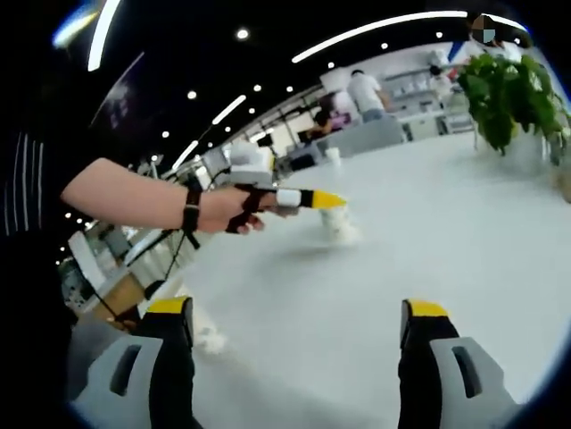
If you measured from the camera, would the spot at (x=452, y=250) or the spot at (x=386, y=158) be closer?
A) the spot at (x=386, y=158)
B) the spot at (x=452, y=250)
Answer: B
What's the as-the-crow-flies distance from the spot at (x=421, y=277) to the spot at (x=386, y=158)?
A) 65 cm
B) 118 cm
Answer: A
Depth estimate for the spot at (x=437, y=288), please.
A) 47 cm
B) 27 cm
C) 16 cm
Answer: C
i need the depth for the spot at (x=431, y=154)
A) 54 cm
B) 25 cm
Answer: A
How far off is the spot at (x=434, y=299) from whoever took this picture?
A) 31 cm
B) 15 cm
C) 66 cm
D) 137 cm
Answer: B
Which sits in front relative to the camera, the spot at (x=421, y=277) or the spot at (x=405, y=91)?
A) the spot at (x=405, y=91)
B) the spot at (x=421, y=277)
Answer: B
